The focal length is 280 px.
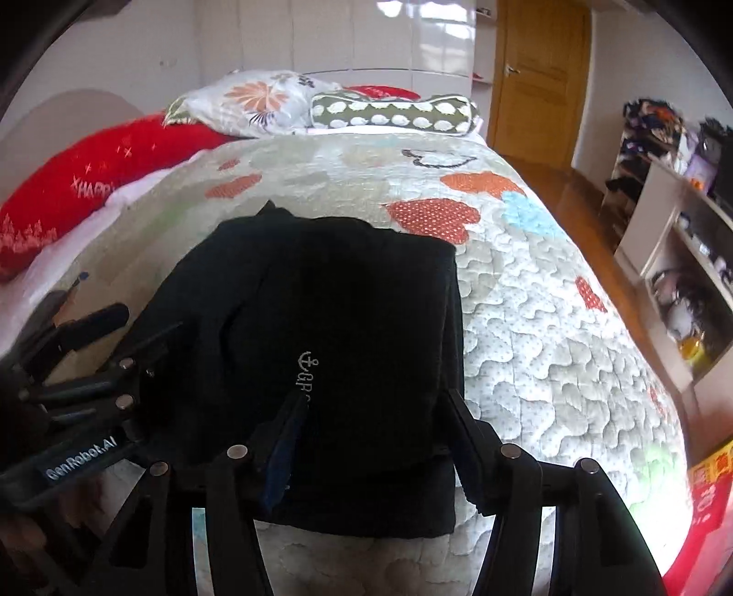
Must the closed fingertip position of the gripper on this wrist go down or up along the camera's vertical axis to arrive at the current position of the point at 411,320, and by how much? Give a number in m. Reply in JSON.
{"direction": "up", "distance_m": 0.038}

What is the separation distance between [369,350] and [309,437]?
0.145 ft

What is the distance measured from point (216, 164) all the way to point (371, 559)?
2.043ft

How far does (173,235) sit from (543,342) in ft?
1.26

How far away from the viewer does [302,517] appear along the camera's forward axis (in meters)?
0.09

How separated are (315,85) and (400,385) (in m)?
0.98

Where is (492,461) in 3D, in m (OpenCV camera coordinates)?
(0.036, 0.039, 0.069)

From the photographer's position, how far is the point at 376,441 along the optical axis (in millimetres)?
101

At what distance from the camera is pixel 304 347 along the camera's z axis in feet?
0.41

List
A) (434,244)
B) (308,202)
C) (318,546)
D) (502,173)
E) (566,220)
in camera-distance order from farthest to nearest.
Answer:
(566,220), (502,173), (308,202), (434,244), (318,546)

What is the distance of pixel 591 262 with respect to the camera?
110.7 cm

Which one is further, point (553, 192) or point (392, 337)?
point (553, 192)

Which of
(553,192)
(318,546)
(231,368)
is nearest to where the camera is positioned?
(318,546)

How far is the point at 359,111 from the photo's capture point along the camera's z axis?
20.93 inches

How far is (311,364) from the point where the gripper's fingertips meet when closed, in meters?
0.03

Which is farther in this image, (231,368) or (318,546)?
(231,368)

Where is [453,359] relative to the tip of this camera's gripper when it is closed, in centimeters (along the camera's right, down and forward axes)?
(4.1, -1.9, 0.5)

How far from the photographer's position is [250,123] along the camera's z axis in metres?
0.53

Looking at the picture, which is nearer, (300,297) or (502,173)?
(300,297)

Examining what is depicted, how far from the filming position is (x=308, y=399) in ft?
0.36

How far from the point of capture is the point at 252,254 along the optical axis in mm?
165

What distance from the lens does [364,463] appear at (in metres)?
0.10

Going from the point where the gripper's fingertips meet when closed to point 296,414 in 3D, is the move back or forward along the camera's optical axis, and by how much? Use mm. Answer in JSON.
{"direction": "back", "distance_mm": 35}

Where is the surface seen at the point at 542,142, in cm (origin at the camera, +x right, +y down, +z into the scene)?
(171.9, -180.2, 196.2)

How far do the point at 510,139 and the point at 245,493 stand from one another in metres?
3.03

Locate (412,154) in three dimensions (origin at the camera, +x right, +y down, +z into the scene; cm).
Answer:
(6.9, -27.0, 38.6)

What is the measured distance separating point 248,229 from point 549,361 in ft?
0.74
